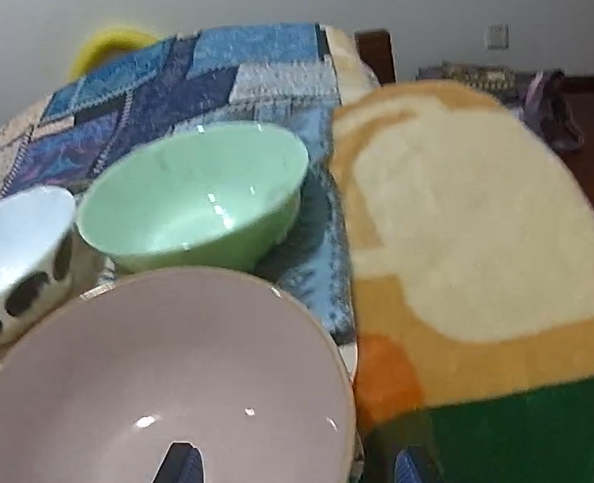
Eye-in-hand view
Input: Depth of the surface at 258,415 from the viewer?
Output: Roughly 0.189 m.
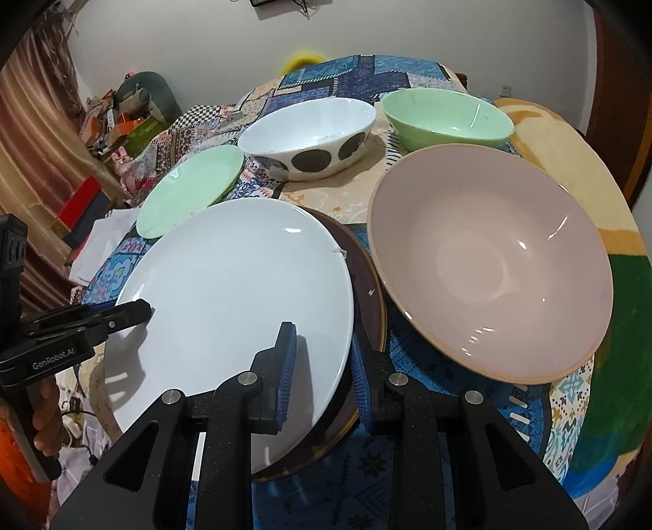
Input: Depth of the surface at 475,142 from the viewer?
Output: Roughly 0.157 m.
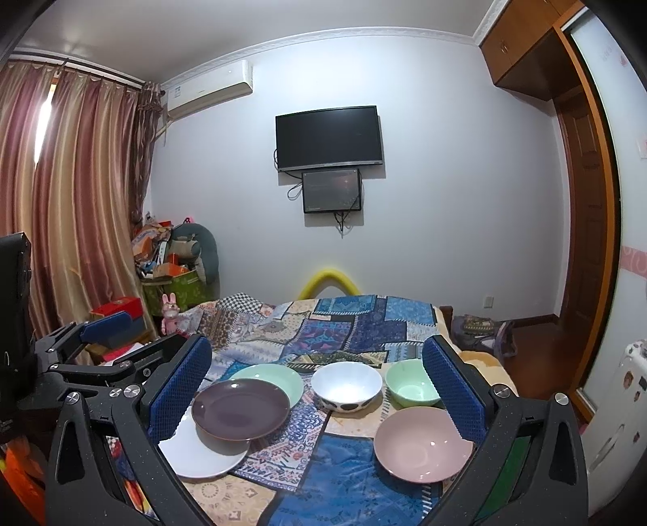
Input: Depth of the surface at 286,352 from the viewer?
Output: Roughly 0.801 m.
